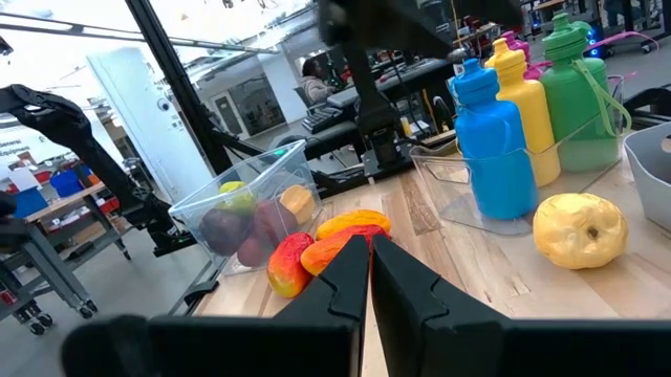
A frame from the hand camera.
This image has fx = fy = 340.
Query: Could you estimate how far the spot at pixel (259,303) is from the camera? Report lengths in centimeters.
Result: 48.2 cm
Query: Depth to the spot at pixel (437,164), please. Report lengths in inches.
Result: 18.5 in
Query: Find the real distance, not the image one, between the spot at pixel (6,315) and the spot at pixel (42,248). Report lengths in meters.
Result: 0.531 m
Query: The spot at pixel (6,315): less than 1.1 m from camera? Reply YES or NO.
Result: NO
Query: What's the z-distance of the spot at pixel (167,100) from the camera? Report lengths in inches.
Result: 160.6 in
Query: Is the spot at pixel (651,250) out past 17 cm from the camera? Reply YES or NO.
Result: YES
